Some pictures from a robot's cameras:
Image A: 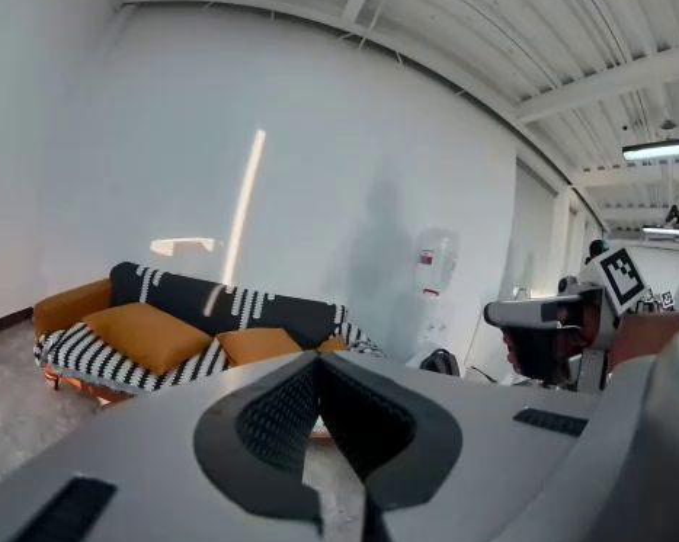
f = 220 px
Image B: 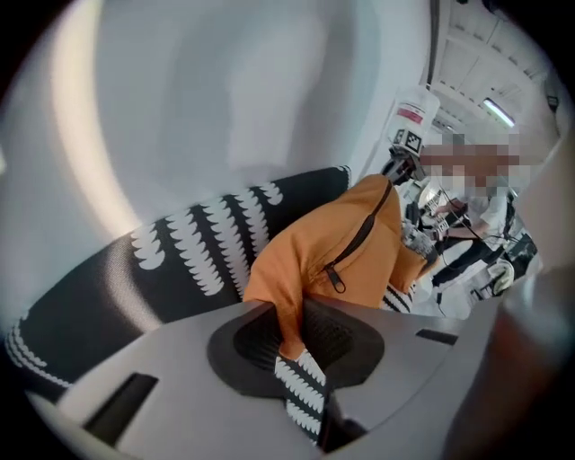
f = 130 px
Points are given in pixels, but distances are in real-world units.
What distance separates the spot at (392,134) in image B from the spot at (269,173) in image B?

around 95.5 cm

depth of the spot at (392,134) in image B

around 65.1 cm

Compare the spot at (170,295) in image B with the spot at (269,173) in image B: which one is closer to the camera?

the spot at (170,295) in image B

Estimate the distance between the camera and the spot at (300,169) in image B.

around 39.2 cm

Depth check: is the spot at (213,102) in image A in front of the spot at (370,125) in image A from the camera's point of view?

yes

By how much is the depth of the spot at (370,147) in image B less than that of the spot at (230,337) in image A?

19.4 cm

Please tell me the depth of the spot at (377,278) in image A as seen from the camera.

around 150.8 cm

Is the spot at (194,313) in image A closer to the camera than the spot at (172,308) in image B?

no

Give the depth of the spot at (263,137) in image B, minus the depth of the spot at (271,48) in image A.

-75.7 cm

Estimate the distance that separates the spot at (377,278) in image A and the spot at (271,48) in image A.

around 176.5 cm

